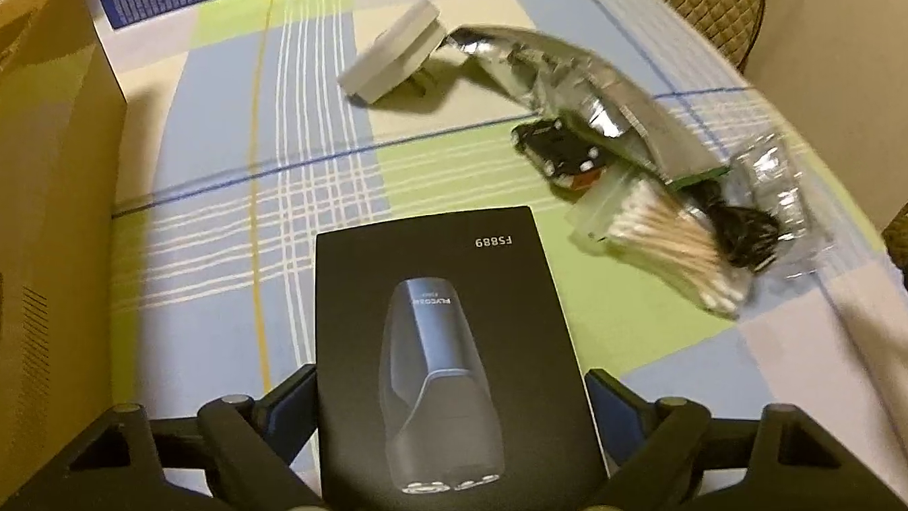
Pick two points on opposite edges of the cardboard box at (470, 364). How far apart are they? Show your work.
True size ≈ 7.4 cm
Edges: (318, 376), (574, 357)
Size in the image = √((574 − 318)² + (376 − 357)²) = 257 px
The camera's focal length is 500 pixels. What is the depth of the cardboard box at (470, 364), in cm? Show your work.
Depth = focal length × true size ÷ size in the image = 500 × 7.4 ÷ 257 = 14.4 cm
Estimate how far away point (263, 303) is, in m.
0.231
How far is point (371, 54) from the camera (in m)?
0.272
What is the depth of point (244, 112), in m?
0.312
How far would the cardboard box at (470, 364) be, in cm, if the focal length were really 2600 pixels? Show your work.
Depth = focal length × true size ÷ size in the image = 2600 × 7.4 ÷ 257 = 74.9 cm
